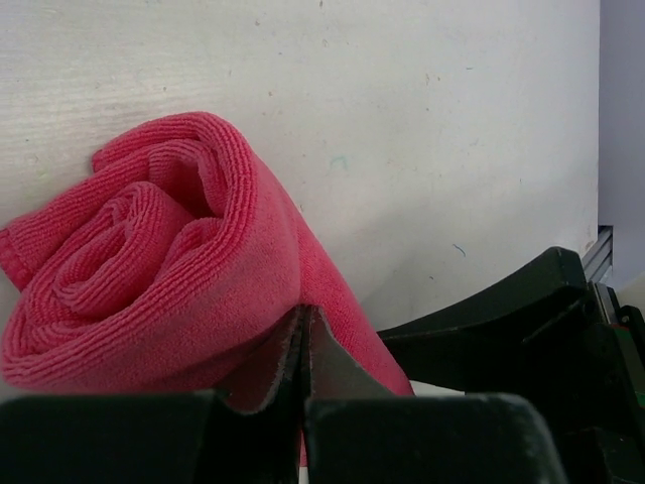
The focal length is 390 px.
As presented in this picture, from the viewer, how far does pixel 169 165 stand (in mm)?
125

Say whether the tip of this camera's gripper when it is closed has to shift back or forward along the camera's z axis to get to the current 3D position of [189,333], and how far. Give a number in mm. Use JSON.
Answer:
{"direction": "back", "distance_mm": 44}

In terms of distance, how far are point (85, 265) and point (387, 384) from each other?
114mm

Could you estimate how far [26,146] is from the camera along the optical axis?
0.405ft

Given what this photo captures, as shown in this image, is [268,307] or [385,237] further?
[385,237]

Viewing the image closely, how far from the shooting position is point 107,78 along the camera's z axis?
0.137m

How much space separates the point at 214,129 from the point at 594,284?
0.151 metres

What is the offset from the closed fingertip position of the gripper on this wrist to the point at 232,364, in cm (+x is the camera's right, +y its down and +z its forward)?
(-2.1, 1.1, -3.2)

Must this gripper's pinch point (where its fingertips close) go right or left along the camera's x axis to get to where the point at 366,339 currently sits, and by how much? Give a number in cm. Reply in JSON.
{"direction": "right", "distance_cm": 2.3}

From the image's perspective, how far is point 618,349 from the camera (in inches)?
5.05

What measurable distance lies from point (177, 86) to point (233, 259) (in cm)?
9.1

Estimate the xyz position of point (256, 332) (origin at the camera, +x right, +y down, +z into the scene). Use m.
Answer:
(-0.021, 0.026, 0.116)

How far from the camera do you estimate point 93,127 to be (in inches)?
5.33

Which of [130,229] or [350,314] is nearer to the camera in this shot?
[130,229]

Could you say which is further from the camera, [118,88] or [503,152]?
[503,152]

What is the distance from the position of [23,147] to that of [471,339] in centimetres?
18.3

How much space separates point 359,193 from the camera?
232 millimetres

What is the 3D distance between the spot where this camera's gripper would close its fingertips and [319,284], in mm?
14

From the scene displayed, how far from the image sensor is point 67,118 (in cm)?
13.0

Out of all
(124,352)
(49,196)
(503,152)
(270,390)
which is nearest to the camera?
(270,390)

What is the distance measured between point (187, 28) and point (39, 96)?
61 millimetres

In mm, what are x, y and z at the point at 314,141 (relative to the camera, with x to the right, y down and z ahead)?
(-7, -54, 206)

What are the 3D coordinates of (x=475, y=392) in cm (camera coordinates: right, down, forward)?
(7.7, 7.8, 20.7)

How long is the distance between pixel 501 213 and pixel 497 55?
140 millimetres

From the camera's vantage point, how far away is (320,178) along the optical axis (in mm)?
211

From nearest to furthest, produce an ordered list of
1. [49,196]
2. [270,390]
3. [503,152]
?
[270,390] → [49,196] → [503,152]

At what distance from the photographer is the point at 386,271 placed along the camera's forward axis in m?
0.256
